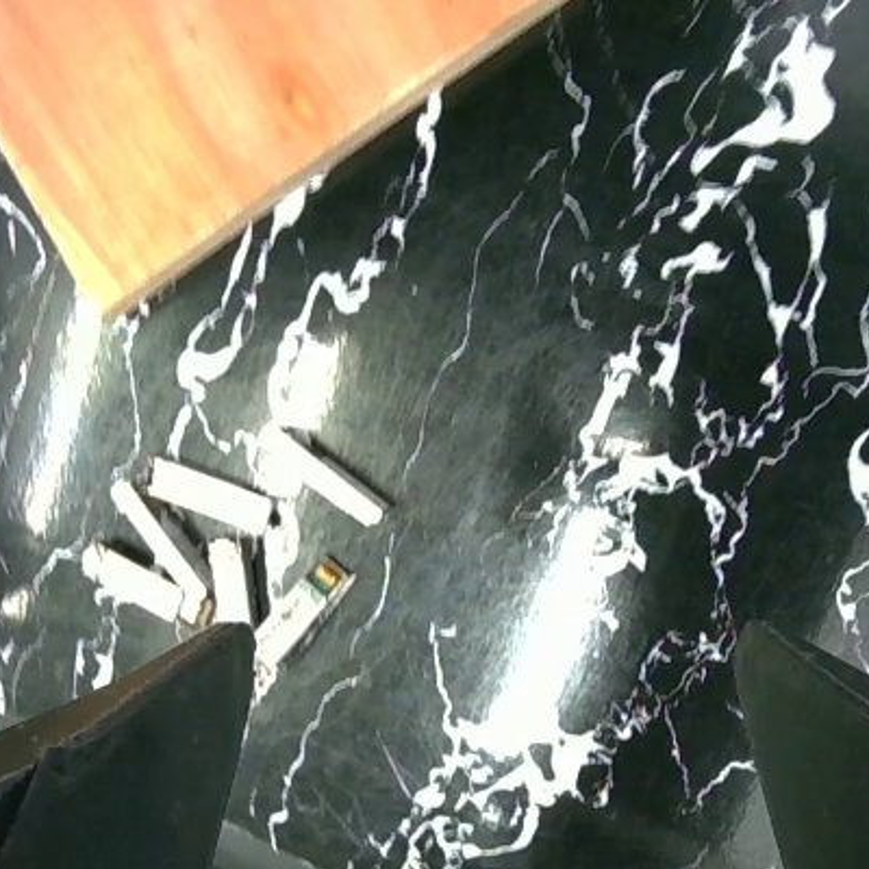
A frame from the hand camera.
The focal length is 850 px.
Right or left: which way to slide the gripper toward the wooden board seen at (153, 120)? Left
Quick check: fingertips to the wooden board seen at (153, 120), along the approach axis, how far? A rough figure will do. 10 inches
